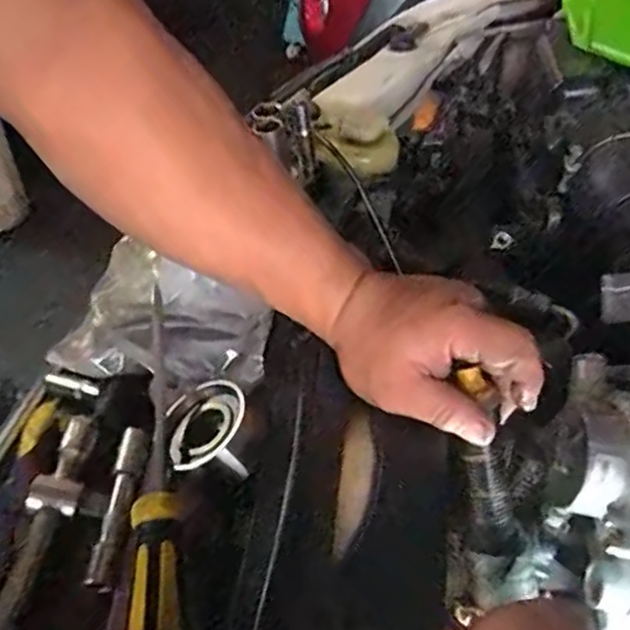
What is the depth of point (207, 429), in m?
0.357
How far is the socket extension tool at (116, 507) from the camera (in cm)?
35.7
